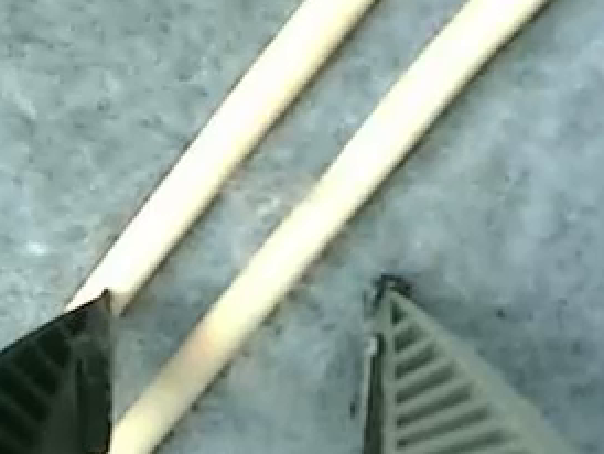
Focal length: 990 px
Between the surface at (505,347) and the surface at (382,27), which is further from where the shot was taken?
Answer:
the surface at (505,347)
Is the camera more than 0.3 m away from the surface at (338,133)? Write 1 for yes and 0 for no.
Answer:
0
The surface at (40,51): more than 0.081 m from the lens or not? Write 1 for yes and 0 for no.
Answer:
1
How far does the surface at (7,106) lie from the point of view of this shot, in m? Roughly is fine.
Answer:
0.11 m
